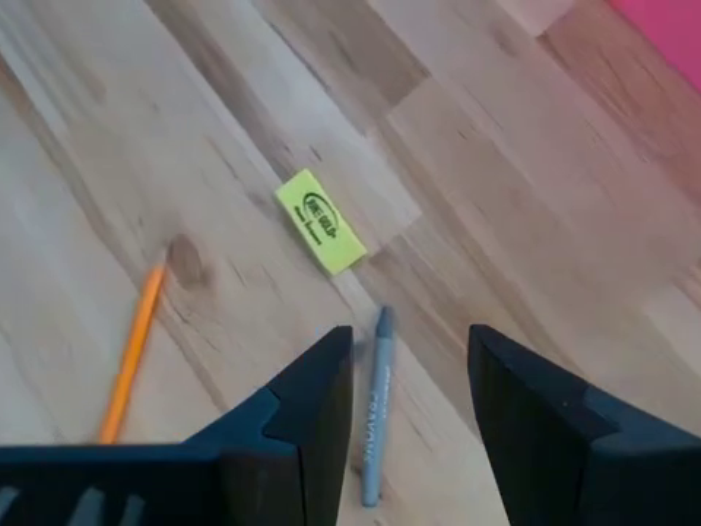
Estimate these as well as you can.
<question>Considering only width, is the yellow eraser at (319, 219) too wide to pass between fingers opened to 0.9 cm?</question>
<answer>Yes</answer>
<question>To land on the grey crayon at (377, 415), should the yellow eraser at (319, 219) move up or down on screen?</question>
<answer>down</answer>
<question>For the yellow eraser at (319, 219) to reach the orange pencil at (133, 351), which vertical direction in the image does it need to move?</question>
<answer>down</answer>
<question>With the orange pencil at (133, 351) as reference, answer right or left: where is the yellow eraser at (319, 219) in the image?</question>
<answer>right</answer>
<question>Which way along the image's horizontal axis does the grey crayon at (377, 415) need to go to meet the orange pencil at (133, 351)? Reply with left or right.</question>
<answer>left</answer>
